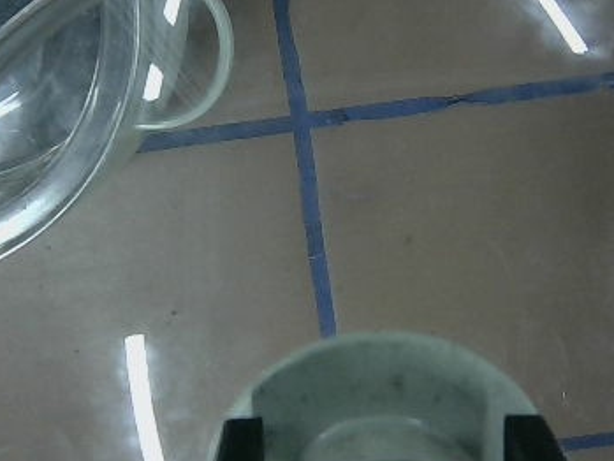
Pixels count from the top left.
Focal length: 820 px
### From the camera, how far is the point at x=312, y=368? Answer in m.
0.157 m

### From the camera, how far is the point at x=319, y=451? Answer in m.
0.147 m

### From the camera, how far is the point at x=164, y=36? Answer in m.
0.351 m

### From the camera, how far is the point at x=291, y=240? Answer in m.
0.496 m

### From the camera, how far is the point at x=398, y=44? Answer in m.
0.456 m

